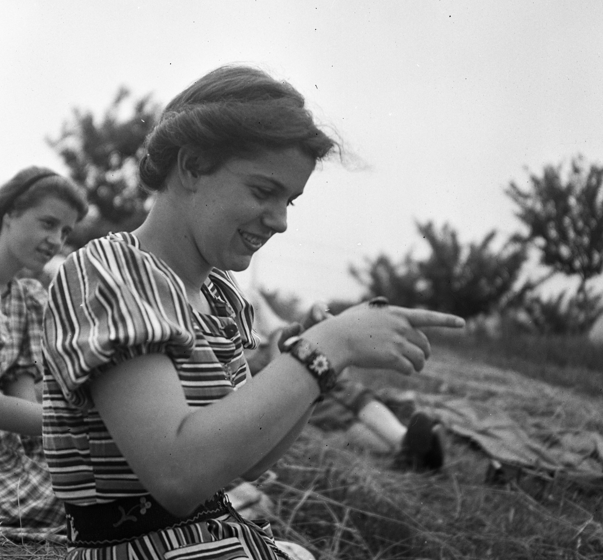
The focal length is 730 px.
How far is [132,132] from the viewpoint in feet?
28.8

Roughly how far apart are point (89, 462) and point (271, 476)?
169cm

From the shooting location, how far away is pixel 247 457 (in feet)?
2.94

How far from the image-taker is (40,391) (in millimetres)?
2253

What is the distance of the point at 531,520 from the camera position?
2.48m

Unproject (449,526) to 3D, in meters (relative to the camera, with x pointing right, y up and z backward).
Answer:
(0.49, -0.82, -2.42)

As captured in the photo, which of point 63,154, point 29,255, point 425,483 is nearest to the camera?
point 29,255

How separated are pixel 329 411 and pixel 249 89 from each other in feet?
9.13

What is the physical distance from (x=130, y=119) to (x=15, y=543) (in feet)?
24.5

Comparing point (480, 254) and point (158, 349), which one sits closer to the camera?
point (158, 349)

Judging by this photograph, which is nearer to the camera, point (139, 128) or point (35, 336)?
point (35, 336)

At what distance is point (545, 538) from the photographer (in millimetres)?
2276

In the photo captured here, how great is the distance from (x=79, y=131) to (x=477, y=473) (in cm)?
700

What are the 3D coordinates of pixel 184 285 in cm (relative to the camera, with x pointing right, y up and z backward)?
(-18, -1, -111)

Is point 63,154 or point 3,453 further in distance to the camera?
point 63,154

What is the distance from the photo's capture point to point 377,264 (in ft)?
40.6

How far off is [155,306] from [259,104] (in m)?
0.36

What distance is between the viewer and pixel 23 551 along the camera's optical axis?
1.66m

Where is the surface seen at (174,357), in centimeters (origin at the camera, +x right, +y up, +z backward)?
(-17, -10, -98)

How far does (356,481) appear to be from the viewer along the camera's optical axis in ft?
8.91

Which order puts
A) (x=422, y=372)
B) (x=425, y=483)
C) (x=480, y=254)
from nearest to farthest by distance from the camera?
(x=425, y=483), (x=422, y=372), (x=480, y=254)

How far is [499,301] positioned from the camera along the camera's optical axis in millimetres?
11322

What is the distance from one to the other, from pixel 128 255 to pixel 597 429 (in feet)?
10.6
